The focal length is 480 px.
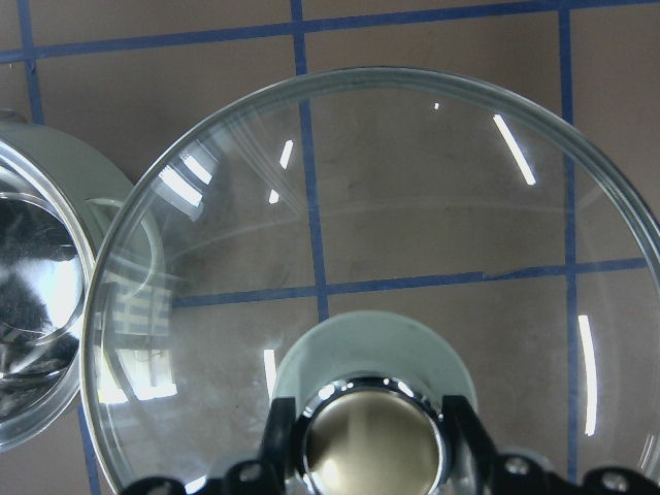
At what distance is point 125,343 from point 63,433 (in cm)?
34.1

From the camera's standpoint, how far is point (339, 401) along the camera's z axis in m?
0.134

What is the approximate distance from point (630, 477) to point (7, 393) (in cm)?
44.2

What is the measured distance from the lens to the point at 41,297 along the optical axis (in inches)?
16.07

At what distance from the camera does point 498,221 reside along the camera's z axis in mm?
438

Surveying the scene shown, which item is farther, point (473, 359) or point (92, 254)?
point (473, 359)

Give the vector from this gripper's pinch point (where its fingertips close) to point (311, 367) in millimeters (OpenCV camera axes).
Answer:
(-19, -21, -7)

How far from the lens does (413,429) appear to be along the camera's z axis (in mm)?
131

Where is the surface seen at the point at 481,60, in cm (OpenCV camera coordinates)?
(12.9, -16.4, 42.4)

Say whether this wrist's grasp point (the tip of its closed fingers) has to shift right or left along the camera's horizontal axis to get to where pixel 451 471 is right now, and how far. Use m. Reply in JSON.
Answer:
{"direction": "right", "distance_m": 0.024}

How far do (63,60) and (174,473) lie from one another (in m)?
0.379

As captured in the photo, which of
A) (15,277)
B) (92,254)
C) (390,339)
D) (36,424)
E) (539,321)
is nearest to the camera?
(390,339)

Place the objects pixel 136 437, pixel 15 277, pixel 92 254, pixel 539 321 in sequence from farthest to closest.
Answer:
pixel 539 321, pixel 15 277, pixel 92 254, pixel 136 437

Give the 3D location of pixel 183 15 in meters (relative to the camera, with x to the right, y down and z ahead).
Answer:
(-0.135, -0.201, 0.418)

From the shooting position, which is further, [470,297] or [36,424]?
[470,297]

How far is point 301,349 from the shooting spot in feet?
0.517

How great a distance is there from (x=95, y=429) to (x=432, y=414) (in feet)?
0.475

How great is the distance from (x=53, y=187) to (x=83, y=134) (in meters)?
0.150

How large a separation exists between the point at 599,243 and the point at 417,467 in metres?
0.377

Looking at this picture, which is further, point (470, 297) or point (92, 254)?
point (470, 297)

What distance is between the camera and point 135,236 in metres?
0.205

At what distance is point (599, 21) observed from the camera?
419mm

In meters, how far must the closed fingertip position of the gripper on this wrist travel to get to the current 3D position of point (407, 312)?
0.297

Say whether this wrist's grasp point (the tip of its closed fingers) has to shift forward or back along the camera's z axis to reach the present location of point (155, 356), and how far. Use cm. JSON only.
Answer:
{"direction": "forward", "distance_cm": 6.6}

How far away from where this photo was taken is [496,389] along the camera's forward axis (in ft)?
1.505

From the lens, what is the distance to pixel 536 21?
420 millimetres

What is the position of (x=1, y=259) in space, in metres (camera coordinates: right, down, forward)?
(-0.285, 0.013, 0.403)
